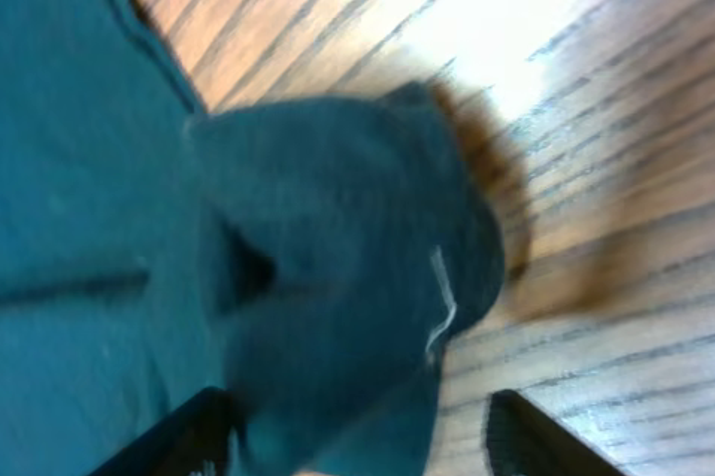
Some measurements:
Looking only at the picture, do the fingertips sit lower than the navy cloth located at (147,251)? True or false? True.
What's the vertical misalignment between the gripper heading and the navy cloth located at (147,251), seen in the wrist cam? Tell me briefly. About 6 mm up.
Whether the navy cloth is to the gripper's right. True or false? False.
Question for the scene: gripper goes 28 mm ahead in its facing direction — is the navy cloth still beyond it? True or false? True.
